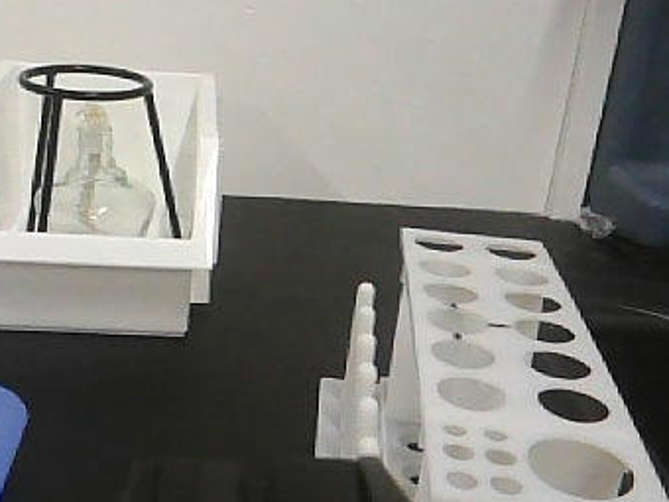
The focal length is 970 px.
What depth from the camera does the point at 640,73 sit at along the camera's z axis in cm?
78.2

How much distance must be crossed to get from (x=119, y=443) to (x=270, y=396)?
0.297ft

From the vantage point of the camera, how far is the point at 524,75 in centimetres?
80.3

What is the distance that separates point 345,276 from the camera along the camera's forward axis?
2.192ft

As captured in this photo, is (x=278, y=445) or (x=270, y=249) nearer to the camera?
(x=278, y=445)

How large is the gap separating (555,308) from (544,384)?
0.252 feet

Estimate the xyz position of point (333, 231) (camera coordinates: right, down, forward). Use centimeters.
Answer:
(-0.1, -1.5, 75.0)

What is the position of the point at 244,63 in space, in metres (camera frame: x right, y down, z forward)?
(-0.072, -0.149, 0.772)

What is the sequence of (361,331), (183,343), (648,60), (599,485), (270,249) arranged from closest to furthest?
(599,485) < (361,331) < (183,343) < (270,249) < (648,60)

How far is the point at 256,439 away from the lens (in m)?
0.46

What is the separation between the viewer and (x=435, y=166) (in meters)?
0.82

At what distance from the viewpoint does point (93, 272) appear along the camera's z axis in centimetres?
52.4

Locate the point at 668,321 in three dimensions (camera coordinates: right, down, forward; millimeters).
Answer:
(218, 47, 660)

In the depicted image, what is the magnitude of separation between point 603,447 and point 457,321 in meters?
0.09

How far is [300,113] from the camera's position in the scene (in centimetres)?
79.3

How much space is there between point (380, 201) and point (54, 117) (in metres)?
0.34

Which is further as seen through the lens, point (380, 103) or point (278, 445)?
point (380, 103)

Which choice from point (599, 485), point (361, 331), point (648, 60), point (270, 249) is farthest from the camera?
point (648, 60)

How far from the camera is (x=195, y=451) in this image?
1.471 feet

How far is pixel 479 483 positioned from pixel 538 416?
0.04 m

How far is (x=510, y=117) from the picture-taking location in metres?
0.81

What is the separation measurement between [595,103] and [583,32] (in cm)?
5.7

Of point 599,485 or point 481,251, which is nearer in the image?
point 599,485
